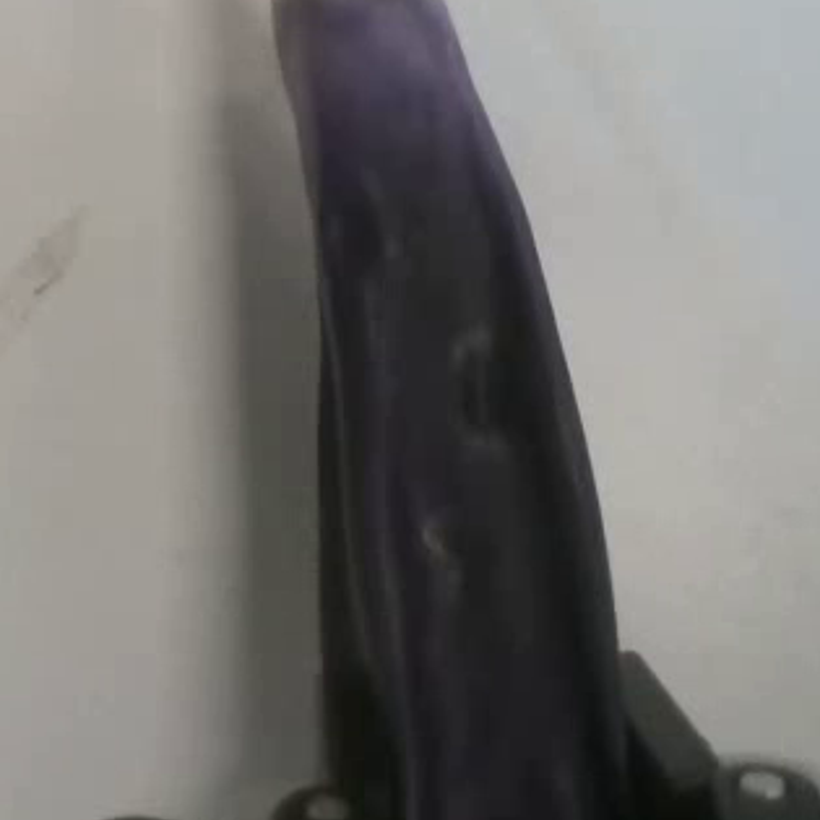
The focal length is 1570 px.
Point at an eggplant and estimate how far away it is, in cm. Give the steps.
Pixel: (472, 667)
Endpoints: (322, 444), (575, 412)
Size in pixels = √((575 − 322)² + (444 − 412)²) = 255 px
Physical size ≈ 2.7 cm
Depth = focal length × physical size ÷ size in pixels = 1570 × 2.7 ÷ 255 = 16.6 cm
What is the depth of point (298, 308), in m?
0.258
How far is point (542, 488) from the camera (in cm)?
16.6
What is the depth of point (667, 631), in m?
0.247
